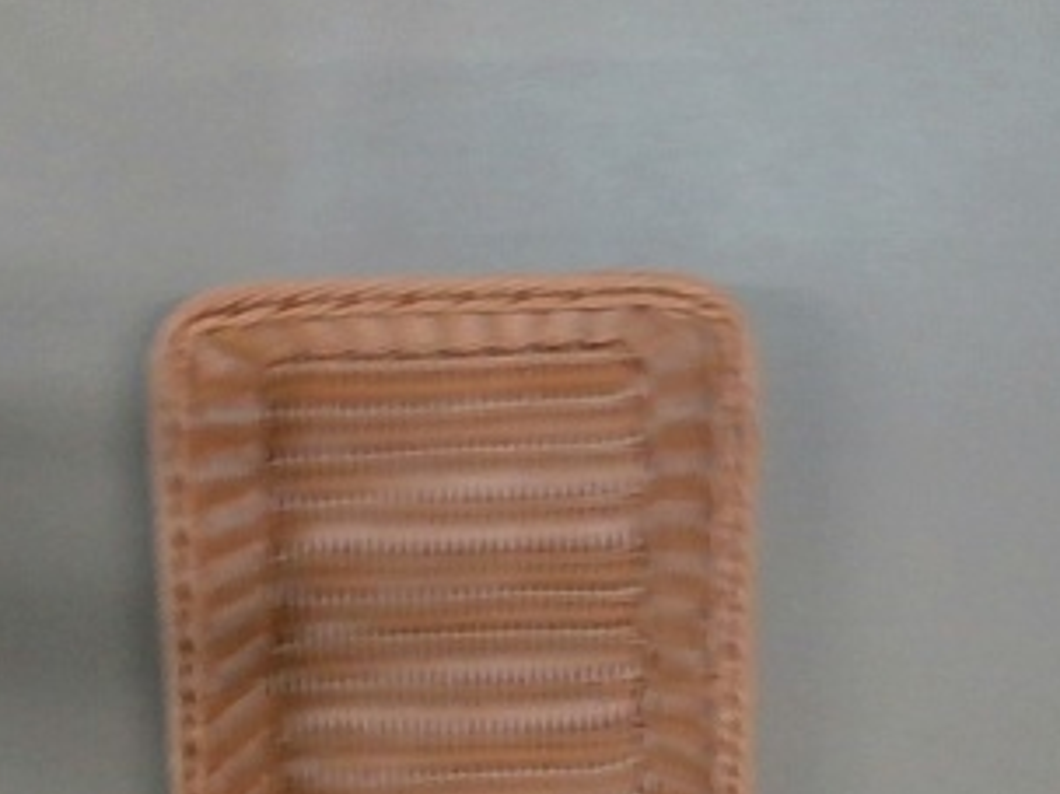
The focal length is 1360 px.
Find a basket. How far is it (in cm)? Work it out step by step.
Pixel: (456, 505)
Endpoints: (170, 676), (751, 664)
Apparent span = √((751 − 170)² + (676 − 664)²) = 581 px
Physical span ≈ 24.5 cm
Depth = focal length × physical span / apparent span = 1360 × 24.5 / 581 = 57.3 cm
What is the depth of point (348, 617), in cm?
62.4
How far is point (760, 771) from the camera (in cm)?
63.7
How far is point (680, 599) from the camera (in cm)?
60.4
